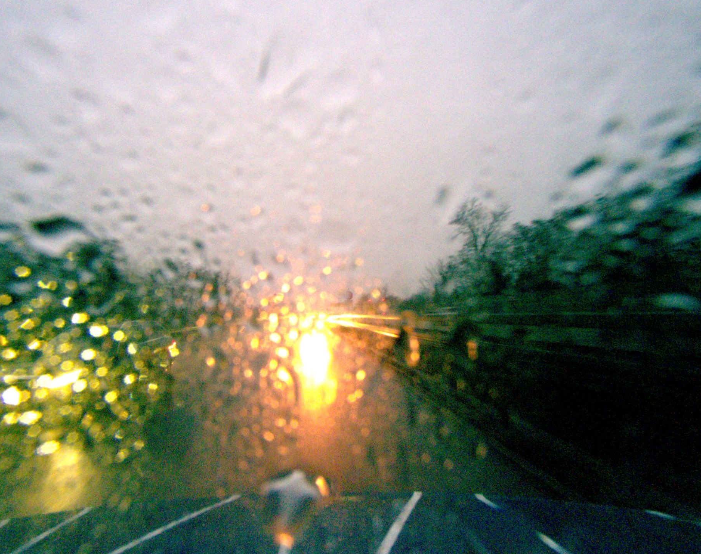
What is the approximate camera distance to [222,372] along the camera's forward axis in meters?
9.66

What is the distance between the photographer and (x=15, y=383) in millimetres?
4387

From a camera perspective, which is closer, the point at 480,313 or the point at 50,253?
the point at 50,253

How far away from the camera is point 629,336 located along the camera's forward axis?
4279mm

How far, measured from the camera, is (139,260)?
30524 millimetres

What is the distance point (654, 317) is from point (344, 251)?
19.2 metres

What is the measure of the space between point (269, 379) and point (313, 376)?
124 centimetres

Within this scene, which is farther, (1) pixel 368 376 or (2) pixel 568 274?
(2) pixel 568 274

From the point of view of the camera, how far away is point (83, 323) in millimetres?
18333

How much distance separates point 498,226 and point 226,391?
4800cm

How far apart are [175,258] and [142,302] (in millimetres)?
7366

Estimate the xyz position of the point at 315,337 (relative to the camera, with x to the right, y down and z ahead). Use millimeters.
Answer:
(-3140, 5194, 29740)

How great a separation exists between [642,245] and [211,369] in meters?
29.3

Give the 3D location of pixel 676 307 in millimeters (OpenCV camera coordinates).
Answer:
(16645, 1752, 20943)

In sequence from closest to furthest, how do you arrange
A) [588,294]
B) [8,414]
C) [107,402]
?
[8,414] < [107,402] < [588,294]

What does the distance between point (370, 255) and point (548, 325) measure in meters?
14.1

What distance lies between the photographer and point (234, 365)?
10888 millimetres

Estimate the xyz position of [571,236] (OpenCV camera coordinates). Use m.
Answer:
(19.17, -3.33, 35.10)

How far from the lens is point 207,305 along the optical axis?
4114 centimetres

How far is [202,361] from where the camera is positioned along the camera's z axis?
1202 cm

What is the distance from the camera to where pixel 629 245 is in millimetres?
26930

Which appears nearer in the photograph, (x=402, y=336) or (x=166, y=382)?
(x=166, y=382)

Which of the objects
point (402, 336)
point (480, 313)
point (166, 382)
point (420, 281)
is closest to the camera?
point (166, 382)
